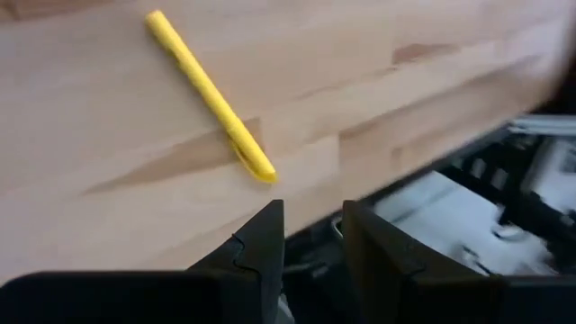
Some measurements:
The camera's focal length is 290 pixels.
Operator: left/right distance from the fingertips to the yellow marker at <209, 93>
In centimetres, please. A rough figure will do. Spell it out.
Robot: six centimetres to the left
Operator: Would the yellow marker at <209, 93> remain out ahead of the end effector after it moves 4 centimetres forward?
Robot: yes
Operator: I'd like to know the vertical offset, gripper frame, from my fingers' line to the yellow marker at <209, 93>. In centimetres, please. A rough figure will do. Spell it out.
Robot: four centimetres up
